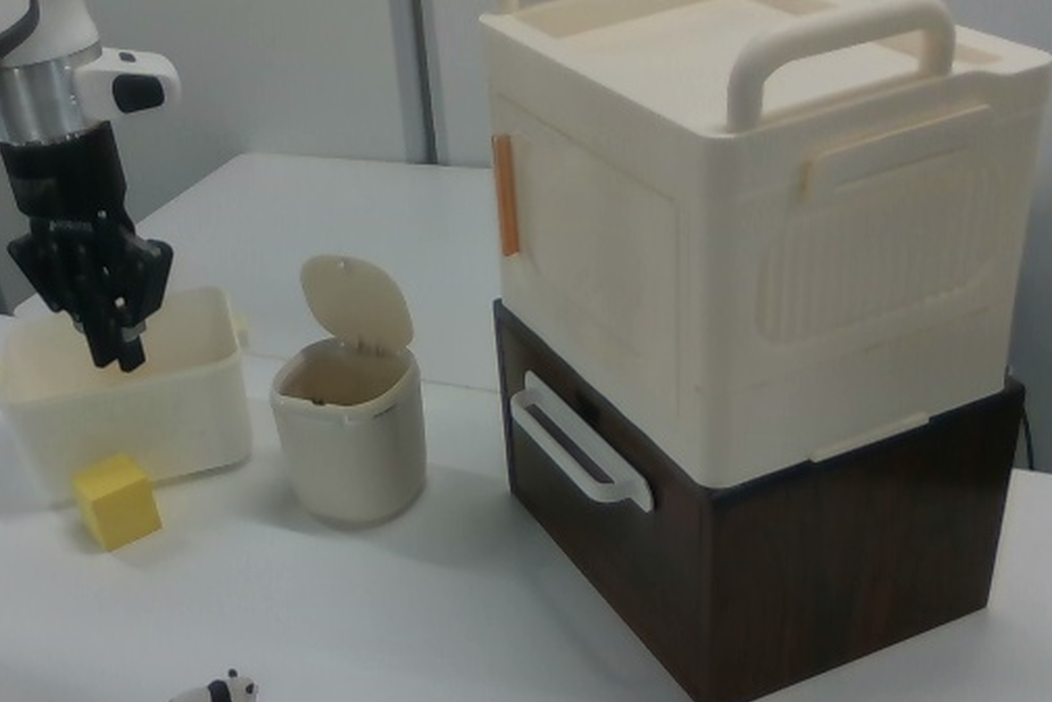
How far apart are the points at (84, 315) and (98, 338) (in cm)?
2.2
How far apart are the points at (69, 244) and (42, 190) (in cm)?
5.7
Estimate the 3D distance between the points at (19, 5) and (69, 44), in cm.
5.8
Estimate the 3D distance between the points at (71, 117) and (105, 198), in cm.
6.1
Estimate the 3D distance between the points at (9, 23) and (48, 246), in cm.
18.3
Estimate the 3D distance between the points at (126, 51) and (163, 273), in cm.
14.9
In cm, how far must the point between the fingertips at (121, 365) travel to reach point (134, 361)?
2.4
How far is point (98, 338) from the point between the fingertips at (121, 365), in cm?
2.6
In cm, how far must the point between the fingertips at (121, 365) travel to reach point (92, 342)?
2.7
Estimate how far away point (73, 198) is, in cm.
82.7
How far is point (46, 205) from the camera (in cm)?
82.8
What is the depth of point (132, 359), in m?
0.91
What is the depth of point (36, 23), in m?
0.77
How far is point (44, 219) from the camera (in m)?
0.83
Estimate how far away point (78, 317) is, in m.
0.91
